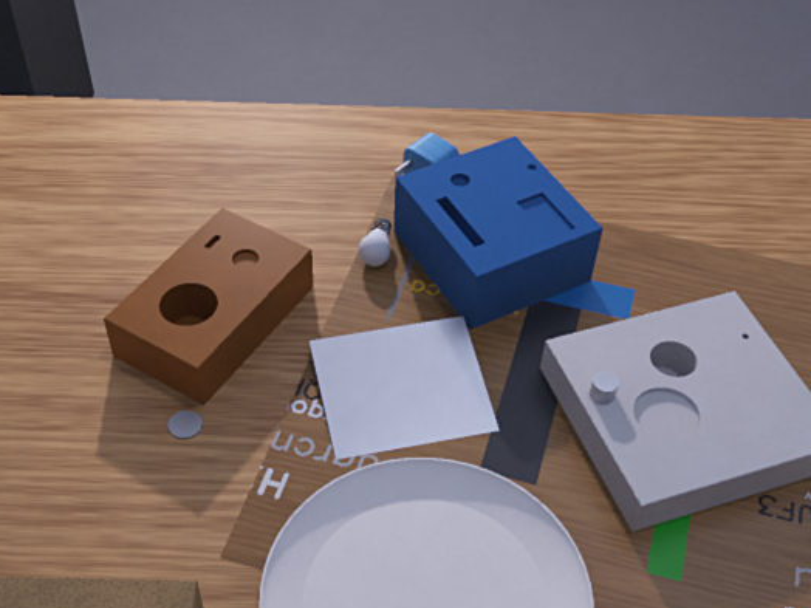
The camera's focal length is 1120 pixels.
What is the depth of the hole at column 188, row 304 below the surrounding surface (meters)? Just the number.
0.03
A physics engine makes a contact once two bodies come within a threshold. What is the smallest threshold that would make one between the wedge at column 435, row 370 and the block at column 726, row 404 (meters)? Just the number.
0.04
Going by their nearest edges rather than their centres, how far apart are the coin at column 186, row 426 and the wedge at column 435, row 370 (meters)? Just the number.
0.07
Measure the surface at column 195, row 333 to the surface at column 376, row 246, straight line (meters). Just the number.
0.14
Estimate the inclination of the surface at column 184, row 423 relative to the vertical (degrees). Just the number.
90
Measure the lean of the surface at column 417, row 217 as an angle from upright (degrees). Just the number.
1
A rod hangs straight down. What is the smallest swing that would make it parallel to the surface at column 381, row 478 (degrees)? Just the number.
66
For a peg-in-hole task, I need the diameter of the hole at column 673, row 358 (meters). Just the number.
0.03
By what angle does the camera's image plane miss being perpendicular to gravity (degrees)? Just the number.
43
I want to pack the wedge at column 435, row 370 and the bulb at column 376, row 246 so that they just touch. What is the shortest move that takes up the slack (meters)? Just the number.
0.06
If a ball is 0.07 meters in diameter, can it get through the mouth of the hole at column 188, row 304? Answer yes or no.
no
